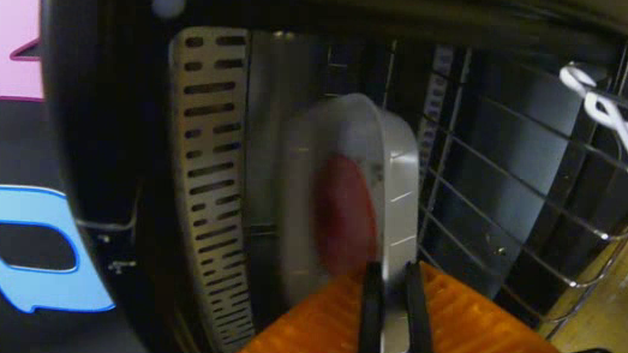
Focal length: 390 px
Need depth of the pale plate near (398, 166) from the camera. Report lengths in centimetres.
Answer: 12.7 cm
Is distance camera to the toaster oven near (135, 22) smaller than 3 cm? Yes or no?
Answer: No
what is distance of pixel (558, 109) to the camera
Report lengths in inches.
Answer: 6.0 in
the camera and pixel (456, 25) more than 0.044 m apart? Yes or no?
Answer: Yes
